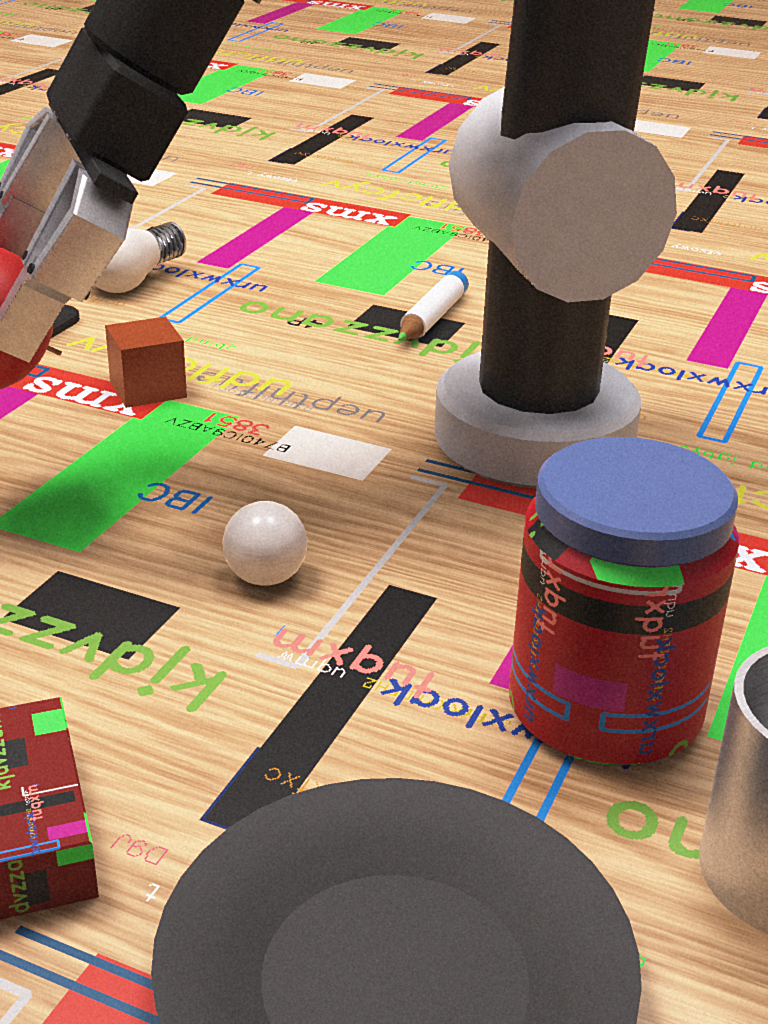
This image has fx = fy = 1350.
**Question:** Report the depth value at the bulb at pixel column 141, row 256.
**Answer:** about 91.6 cm

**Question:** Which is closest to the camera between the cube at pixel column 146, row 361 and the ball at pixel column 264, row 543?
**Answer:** the ball

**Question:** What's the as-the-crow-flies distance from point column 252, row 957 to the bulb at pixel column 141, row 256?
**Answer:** about 58.2 cm

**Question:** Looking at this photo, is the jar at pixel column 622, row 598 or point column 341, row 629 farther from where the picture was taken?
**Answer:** point column 341, row 629

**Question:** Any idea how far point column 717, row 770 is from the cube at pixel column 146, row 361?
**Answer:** about 43.6 cm

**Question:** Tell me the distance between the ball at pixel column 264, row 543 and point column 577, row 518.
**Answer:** about 17.7 cm

